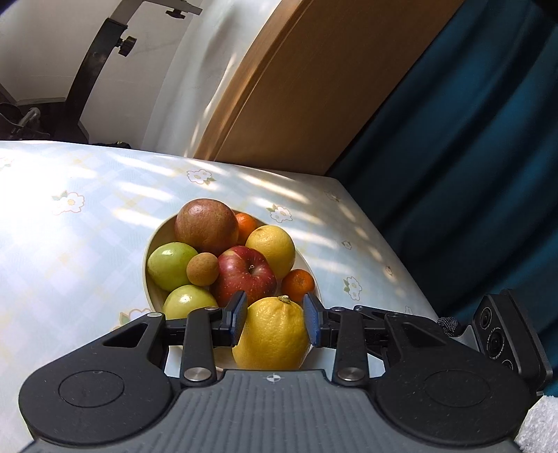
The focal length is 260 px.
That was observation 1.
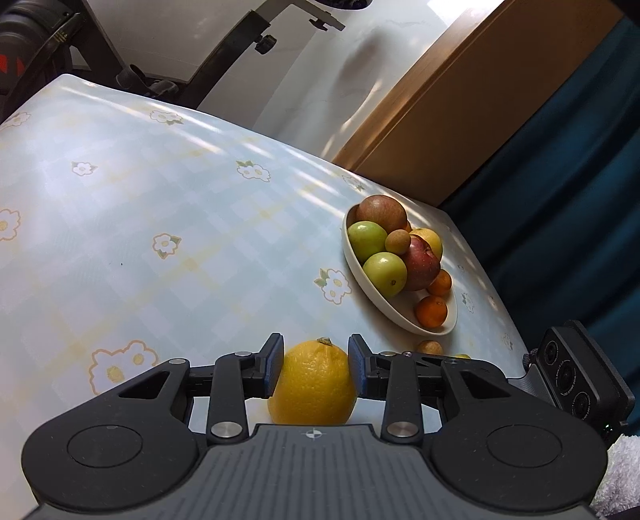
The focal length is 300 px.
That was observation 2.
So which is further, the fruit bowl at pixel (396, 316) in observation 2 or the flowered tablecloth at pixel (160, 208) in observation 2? The fruit bowl.
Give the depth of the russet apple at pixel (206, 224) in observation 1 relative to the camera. 228 mm.
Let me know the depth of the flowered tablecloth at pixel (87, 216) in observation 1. 218 mm.
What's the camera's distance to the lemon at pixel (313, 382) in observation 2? 130 mm.
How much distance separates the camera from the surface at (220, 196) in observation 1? 359 mm.
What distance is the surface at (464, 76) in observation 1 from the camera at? 402 mm.
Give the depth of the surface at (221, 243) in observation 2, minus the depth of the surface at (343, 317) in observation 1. 140 mm.
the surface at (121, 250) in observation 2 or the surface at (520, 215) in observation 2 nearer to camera The surface at (121, 250) in observation 2.
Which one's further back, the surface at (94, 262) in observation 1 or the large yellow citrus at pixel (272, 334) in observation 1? The surface at (94, 262) in observation 1.
